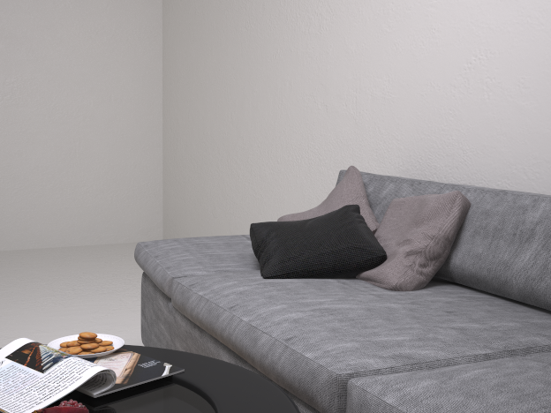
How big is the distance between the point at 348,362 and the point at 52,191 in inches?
185

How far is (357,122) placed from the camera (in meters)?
3.69

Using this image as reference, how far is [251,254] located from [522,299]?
1020 millimetres

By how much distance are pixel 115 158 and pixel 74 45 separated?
36.9 inches

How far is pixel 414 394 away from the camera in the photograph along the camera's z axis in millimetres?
1520

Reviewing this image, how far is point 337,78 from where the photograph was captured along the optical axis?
12.6ft

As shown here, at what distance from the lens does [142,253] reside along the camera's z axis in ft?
9.55

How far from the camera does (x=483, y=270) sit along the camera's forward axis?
2346 mm

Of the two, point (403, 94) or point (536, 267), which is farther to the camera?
point (403, 94)

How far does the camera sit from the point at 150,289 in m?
2.85

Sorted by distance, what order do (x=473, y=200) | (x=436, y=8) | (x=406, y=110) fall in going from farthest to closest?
(x=406, y=110)
(x=436, y=8)
(x=473, y=200)

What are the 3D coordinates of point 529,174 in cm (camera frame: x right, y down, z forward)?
(87, -11, 272)

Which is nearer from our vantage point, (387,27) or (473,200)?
(473,200)

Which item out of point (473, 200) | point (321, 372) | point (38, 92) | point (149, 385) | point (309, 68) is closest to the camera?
point (149, 385)

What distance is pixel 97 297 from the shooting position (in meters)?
4.33

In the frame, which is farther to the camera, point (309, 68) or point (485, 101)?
point (309, 68)

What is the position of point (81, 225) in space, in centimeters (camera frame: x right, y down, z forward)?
(-152, 15, 613)

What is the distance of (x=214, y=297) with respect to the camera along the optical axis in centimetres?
235

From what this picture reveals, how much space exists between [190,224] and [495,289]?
12.2 ft

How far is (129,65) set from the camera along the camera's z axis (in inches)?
243

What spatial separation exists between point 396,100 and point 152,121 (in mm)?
3290

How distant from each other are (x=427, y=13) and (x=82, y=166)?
3644 mm

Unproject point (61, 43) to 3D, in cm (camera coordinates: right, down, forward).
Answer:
(-165, -125, 592)
